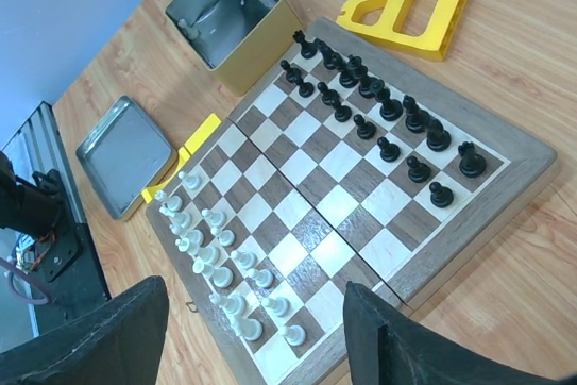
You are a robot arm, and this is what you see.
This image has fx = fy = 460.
fingertip-to-yellow block @ (390, 24) distance = 37.6cm
the small white pawn @ (293, 333) left or right of hand = right
the board @ (303, 186) lateral offset from jaws = 3.3cm to the right
